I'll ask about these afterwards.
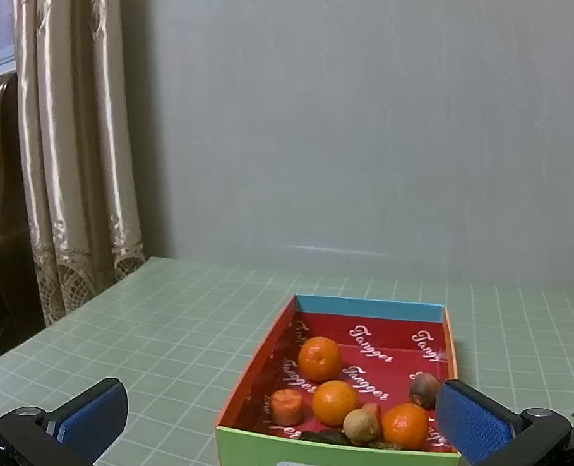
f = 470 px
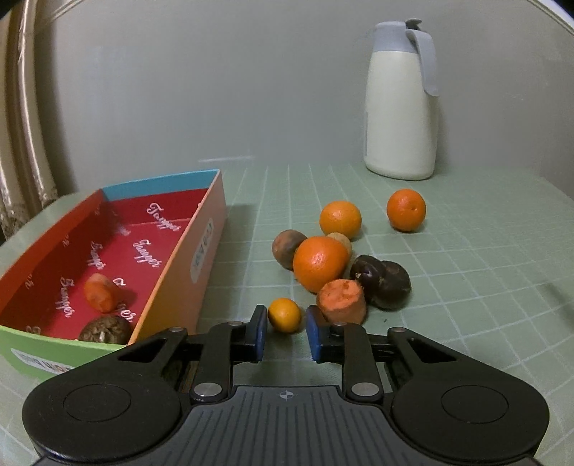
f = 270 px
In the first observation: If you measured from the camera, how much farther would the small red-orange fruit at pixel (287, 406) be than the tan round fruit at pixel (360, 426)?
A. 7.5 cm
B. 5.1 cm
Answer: B.
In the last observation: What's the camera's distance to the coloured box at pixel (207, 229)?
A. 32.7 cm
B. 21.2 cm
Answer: B.
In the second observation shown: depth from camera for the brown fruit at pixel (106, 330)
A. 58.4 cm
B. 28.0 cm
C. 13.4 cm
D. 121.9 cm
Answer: C.
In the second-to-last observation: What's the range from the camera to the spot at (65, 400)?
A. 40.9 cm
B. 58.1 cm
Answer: A.
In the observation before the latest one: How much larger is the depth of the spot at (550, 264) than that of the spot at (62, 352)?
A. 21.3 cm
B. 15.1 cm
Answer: B.
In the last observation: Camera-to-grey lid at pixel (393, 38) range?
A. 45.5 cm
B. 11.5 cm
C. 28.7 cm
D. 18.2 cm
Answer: C.
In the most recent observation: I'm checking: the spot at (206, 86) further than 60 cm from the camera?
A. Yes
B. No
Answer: B.
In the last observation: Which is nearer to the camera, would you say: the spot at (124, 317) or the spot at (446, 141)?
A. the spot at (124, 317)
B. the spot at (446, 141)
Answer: A.
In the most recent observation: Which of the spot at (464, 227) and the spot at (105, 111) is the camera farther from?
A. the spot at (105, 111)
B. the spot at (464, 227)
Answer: A.
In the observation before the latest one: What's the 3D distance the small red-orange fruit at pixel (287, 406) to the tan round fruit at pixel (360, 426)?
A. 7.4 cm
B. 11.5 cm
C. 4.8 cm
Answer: A.
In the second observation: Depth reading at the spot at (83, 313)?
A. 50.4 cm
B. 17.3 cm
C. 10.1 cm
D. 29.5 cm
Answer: B.
